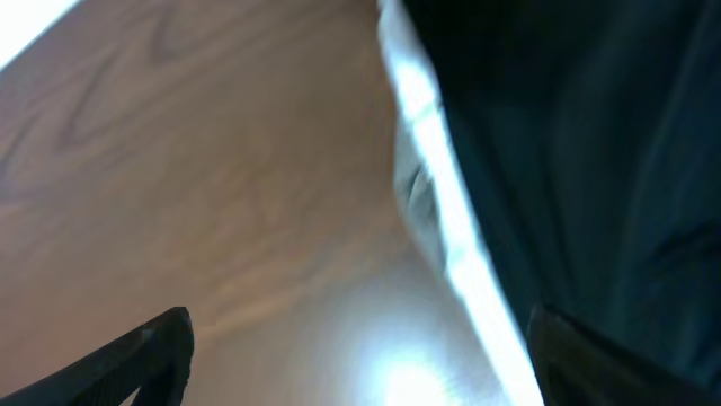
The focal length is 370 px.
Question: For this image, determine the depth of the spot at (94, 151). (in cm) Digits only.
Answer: 35.4

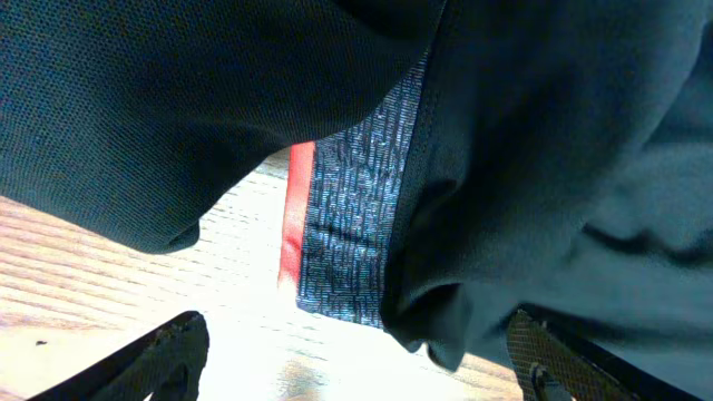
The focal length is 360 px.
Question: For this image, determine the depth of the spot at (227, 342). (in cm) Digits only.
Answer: 18.0

